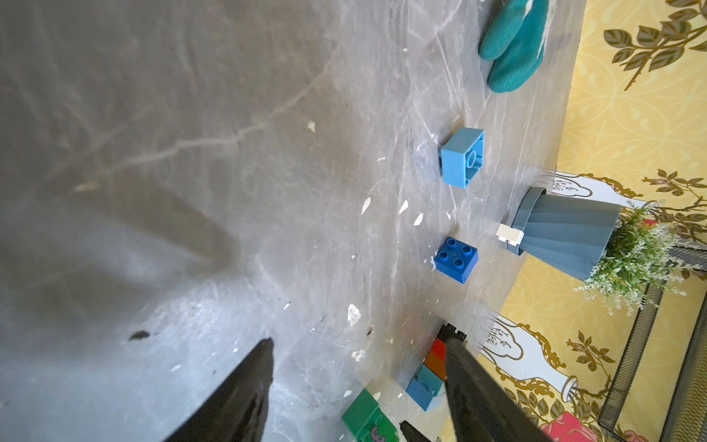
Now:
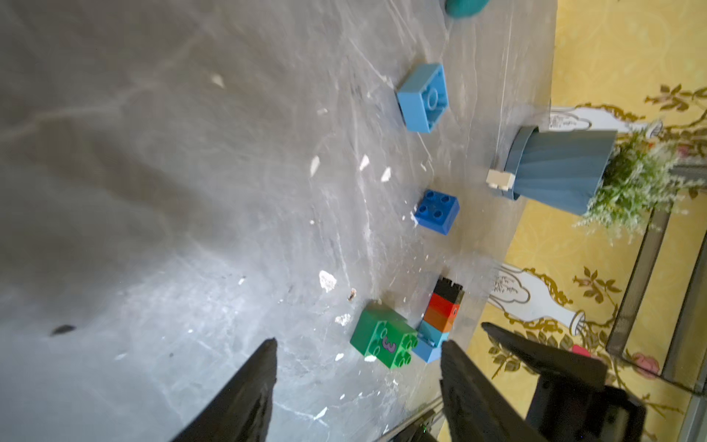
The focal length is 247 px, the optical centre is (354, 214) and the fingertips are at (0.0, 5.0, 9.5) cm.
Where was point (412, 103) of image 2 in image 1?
[455, 160]
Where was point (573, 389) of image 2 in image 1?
out of view
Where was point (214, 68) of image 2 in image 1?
[311, 116]
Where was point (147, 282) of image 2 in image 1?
[216, 298]
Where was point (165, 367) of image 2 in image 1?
[207, 384]
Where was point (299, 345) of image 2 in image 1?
[318, 377]
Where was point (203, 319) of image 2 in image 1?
[248, 340]
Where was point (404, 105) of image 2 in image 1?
[445, 160]
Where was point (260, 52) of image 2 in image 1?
[347, 106]
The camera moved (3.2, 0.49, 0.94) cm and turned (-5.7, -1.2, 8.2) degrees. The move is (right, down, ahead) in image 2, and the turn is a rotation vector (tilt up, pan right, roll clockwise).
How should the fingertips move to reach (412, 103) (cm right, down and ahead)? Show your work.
In image 1: (455, 160)
Lens distortion: small
Without the rotation = (455, 160) rotated by (5.7, 1.2, -8.2) degrees = (453, 118)
Shift in x = 453 − 412 = 41 px
Pixels from centre = 453 − 354 = 99 px
Depth = (focal length × move right − pixels from centre × move ahead) / shift = (247 × 3.2 − 99 × 0.94) / 41 = (790.4 − 93.06) / 41 = 697.34 / 41 = 17.0 cm
Right of the camera ≈ 4.0 cm
Down from the camera ≈ -7.2 cm
From the fingertips = (right, down, depth) − fingertips = (4.0, -7.2, 17.0) − (0.0, 5.0, 9.5) = (4.0, -12.2, 7.5) cm
Between the fingers? no
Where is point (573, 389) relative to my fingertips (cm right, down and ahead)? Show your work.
In image 1: out of view, so can't triangulate
Depth ≈ 17.3 cm
Right of the camera ≈ 15.3 cm
Down from the camera ≈ 11.6 cm
From the fingertips = (right, down, depth) − fingertips = (15.3, 11.6, 17.3) − (0.0, 5.0, 9.5) = (15.3, 6.6, 7.8) cm
Between the fingers? no
